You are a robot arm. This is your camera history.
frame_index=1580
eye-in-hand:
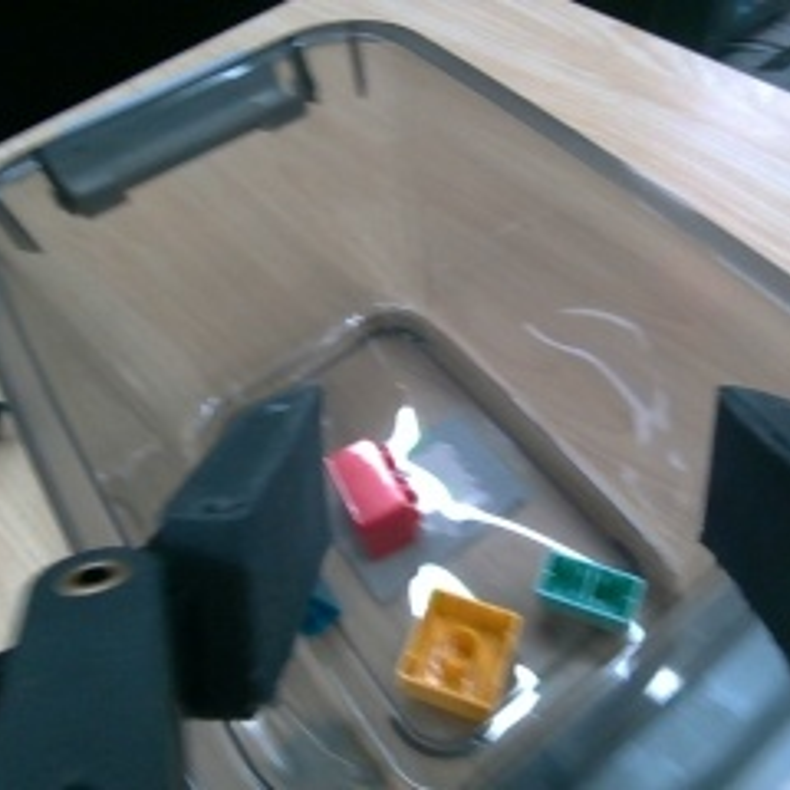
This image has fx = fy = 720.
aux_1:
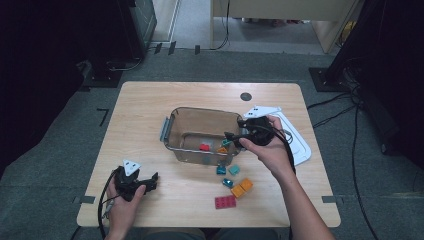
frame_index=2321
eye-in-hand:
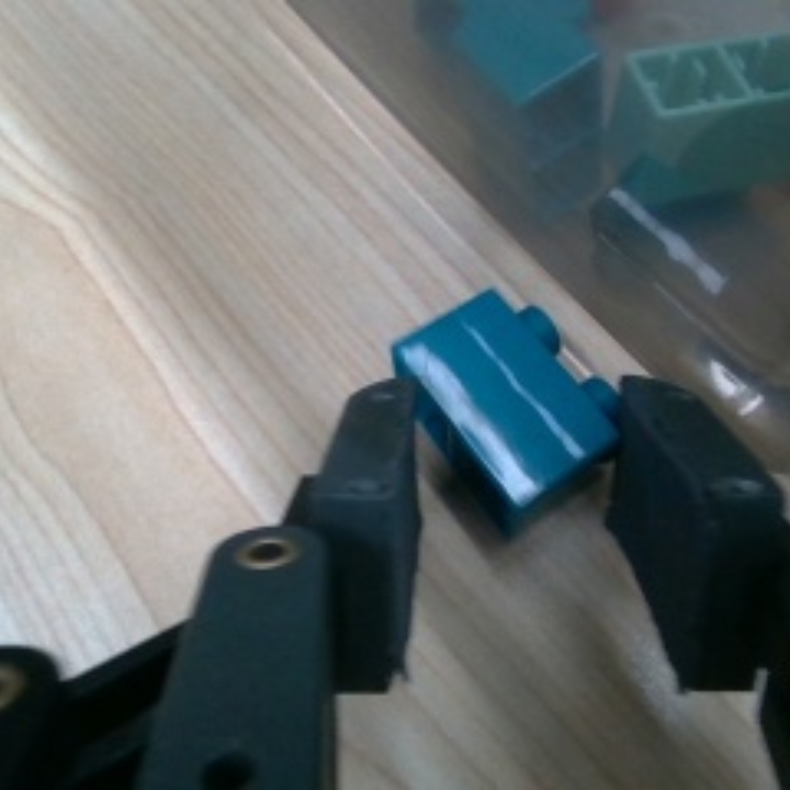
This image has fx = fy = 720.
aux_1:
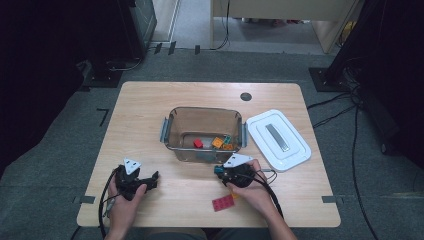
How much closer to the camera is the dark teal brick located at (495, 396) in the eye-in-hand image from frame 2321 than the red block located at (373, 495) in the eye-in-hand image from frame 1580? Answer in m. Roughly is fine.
0.16 m

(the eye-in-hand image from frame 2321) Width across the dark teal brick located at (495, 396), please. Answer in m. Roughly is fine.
Around 0.02 m

